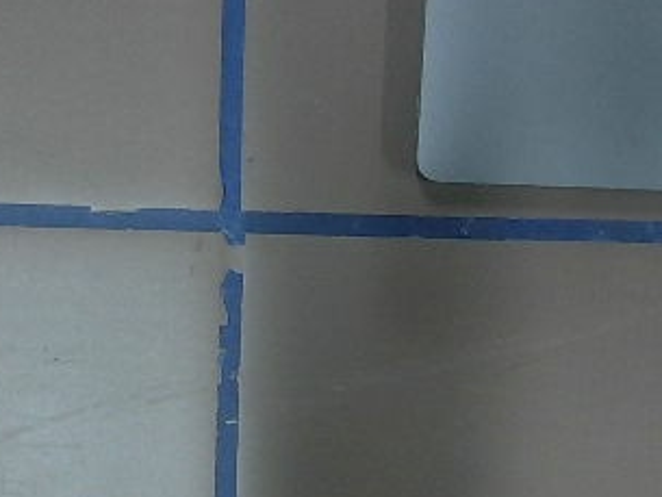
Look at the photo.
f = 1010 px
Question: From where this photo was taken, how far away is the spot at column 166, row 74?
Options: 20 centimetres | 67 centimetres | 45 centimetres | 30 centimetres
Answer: 45 centimetres

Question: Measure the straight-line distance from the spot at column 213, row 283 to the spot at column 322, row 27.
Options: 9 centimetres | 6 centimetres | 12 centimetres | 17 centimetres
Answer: 12 centimetres

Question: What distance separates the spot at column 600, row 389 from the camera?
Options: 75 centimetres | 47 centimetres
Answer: 47 centimetres

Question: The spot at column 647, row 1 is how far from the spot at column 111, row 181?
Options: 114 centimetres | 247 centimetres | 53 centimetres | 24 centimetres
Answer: 24 centimetres

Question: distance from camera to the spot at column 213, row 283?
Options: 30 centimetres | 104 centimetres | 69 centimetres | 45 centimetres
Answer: 45 centimetres

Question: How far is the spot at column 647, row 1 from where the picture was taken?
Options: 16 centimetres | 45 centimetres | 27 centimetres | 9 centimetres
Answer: 45 centimetres

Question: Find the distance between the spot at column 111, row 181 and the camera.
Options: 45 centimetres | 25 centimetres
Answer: 45 centimetres

